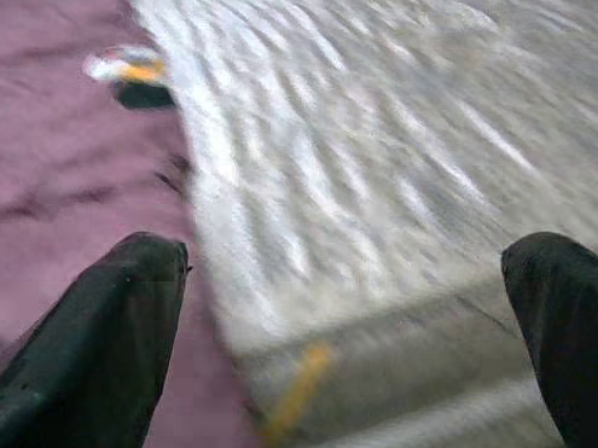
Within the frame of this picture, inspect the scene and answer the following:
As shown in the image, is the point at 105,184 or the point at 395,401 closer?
the point at 395,401

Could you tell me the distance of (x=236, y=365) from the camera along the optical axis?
24.2 centimetres

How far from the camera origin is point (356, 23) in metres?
0.592

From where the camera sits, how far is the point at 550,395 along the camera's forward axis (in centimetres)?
8.6

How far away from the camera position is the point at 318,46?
0.540 m

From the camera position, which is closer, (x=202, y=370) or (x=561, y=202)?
(x=202, y=370)

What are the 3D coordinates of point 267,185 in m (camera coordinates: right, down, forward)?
(-0.022, -0.027, 0.351)

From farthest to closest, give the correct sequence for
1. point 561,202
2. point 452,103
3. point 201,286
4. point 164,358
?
1. point 452,103
2. point 561,202
3. point 201,286
4. point 164,358

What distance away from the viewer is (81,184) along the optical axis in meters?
0.301

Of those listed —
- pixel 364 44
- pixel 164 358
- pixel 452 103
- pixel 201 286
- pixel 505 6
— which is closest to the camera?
pixel 164 358

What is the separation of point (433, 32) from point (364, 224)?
0.353 metres

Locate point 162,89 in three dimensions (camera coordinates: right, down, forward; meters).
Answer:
(-0.121, -0.119, 0.437)

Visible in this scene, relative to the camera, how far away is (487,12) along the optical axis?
60.8cm

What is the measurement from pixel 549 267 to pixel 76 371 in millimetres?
76

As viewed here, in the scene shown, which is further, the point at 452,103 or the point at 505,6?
the point at 505,6

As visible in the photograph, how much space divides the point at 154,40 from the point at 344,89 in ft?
0.767

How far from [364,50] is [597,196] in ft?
0.969

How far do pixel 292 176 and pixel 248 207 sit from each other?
4.6 cm

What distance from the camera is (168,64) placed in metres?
0.509

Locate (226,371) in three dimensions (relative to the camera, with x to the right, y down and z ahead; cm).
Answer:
(-3.5, 7.2, 24.0)

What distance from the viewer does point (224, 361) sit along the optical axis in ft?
0.790

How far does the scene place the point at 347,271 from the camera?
0.285 meters

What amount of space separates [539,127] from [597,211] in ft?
0.355
